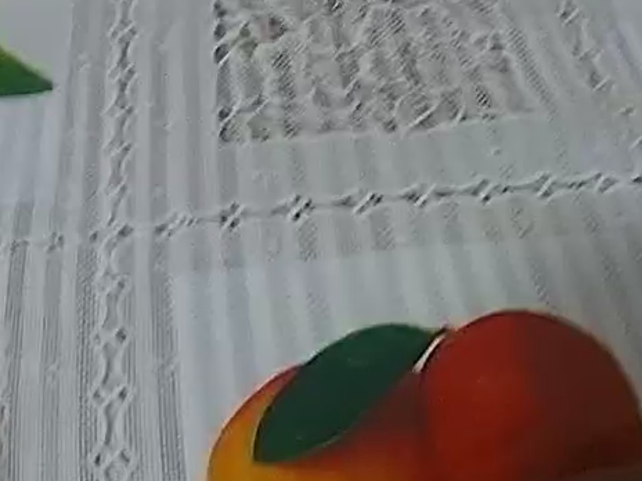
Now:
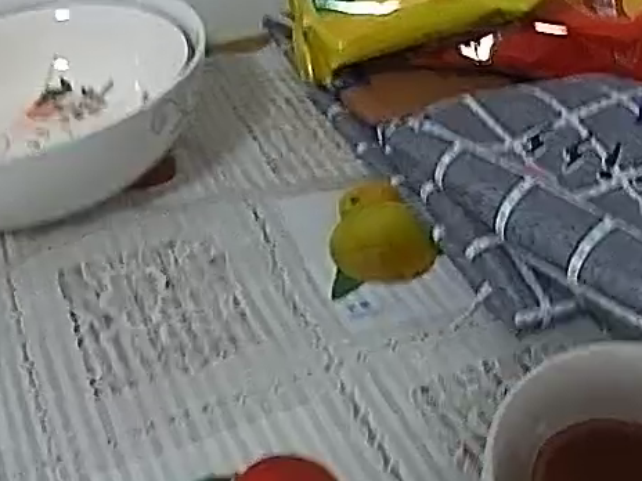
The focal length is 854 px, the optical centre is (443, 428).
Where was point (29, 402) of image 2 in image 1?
[106, 131]
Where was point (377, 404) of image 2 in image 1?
out of view
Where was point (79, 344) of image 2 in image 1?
[218, 55]
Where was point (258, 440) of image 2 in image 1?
[497, 274]
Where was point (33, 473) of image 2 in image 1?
[74, 249]
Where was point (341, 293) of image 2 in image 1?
out of view
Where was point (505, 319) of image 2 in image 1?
out of view
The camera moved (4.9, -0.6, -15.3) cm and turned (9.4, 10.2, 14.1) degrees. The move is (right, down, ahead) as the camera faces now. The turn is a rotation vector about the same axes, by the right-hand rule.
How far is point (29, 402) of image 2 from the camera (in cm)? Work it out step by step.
Same point in image 1: (106, 131)
Lens distortion: too large to triangulate
Estimated depth ≈ 32.6 cm
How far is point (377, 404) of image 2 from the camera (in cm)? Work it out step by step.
Same point in image 1: out of view, so can't triangulate
Estimated depth ≈ 35.0 cm
